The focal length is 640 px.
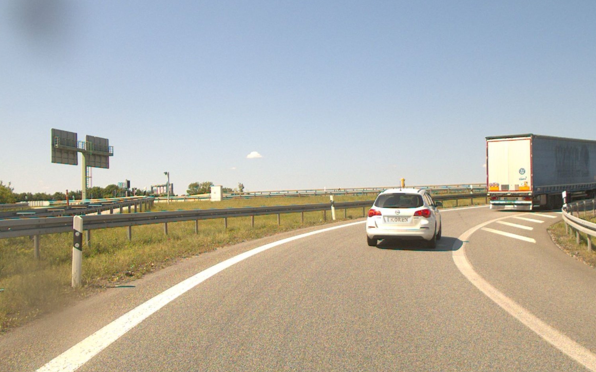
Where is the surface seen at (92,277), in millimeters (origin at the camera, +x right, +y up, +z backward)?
(-3047, -1287, -9349)

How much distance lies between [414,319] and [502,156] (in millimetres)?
29429

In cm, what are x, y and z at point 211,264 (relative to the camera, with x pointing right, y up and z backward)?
(-174, -150, -1278)

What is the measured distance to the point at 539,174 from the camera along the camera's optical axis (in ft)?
116

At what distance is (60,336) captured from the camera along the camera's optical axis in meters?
6.53

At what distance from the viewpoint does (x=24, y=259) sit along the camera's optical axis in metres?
11.8

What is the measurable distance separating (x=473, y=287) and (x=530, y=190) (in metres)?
25.4

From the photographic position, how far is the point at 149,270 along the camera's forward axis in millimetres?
11302

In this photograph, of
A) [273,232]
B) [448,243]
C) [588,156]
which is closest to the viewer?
[448,243]

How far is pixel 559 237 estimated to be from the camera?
20.9m

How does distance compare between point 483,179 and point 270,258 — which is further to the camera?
point 483,179

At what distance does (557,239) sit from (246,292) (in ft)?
44.0

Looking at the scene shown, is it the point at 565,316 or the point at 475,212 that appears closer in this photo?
the point at 565,316

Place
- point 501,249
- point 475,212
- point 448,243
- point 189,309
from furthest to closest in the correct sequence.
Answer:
point 475,212, point 448,243, point 501,249, point 189,309

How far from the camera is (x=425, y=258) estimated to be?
14.7 m

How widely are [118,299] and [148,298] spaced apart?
397mm

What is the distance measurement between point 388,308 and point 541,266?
632 cm

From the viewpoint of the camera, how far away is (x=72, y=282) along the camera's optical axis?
30.9 ft

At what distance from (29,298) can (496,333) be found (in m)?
5.68

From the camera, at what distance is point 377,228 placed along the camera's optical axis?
15869 mm

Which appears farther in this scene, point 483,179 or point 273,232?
point 483,179

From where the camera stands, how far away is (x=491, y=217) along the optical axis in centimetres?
3109

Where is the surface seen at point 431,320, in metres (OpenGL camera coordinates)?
(1.62, -1.56, -7.83)
